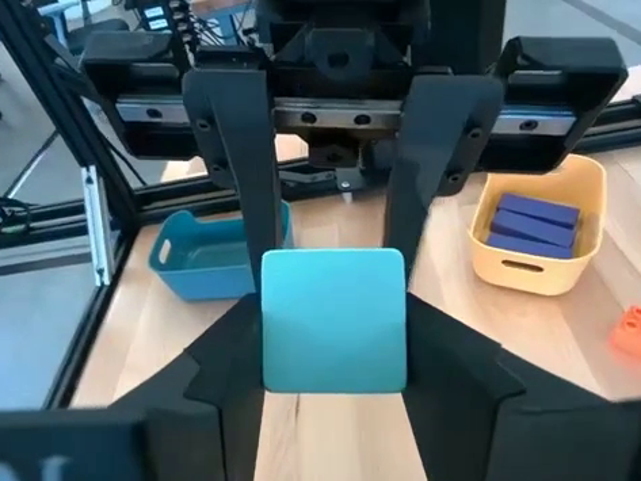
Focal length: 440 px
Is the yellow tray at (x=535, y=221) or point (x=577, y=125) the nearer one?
point (x=577, y=125)

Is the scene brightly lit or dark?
Brightly lit

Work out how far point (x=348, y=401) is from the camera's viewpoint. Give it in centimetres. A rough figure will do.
37

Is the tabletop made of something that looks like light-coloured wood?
Yes, the tabletop looks like light-coloured wood.

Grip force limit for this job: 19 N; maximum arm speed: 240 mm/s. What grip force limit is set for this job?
The grip force limit is set to 19 N.

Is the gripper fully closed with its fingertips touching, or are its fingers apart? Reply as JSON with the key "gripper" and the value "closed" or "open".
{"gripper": "open"}

